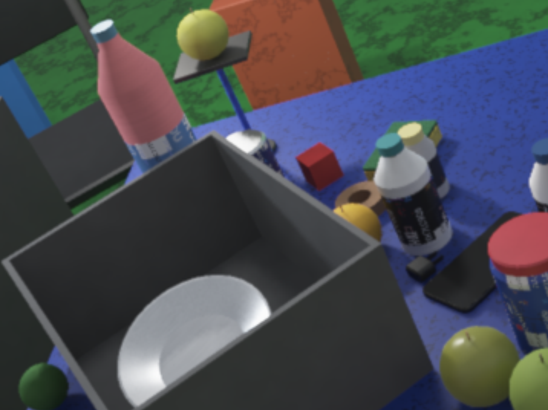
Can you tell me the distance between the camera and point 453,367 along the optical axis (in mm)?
1012

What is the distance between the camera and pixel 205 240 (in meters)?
1.399

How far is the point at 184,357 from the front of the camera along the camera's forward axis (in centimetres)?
119.2

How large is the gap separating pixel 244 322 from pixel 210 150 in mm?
263

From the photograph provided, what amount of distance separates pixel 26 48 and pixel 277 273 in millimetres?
1439

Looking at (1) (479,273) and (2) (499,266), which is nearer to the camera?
(2) (499,266)

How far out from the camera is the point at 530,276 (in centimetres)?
98.8

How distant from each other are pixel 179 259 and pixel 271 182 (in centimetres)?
22.4

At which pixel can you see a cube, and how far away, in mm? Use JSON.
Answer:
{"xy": [319, 165], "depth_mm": 1463}

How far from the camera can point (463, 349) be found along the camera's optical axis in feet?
3.325

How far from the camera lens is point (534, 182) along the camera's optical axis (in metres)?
1.125

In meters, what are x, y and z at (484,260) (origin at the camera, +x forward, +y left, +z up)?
(1.206, -0.237, -0.063)

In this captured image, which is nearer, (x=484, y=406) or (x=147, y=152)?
(x=484, y=406)

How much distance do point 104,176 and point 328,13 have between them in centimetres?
80.4

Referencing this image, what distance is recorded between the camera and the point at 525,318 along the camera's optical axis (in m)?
1.021

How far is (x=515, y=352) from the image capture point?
101.8 cm

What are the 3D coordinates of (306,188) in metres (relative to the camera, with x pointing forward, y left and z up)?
(1.495, -0.046, 0.022)

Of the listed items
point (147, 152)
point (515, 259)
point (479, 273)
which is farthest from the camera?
point (147, 152)
